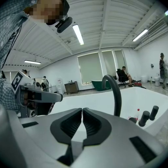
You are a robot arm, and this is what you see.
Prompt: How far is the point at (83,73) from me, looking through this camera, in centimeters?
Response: Somewhere near 347.8 centimeters.

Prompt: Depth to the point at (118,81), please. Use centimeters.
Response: Its depth is about 309.6 centimeters.

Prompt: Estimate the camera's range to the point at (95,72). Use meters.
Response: Roughly 3.375 meters from the viewpoint.

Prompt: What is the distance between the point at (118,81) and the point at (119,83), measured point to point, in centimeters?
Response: My estimate is 21.4 centimeters.

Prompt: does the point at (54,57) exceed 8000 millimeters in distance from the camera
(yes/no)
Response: no

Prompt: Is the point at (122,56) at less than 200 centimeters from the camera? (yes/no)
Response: no

